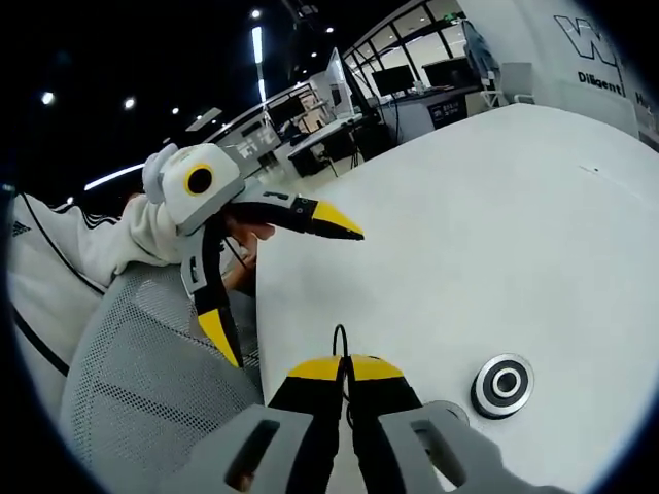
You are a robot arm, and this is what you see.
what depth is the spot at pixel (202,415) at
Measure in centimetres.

14.3 centimetres

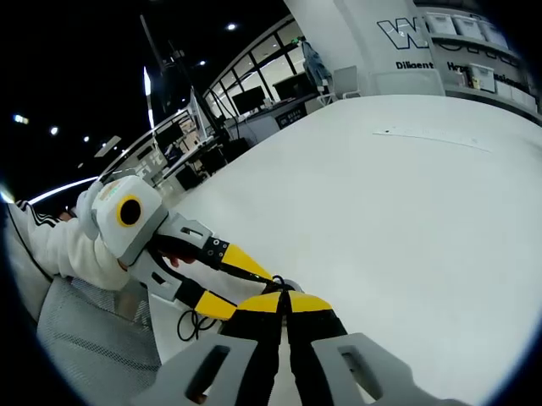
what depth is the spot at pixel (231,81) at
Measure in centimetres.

400.3 centimetres

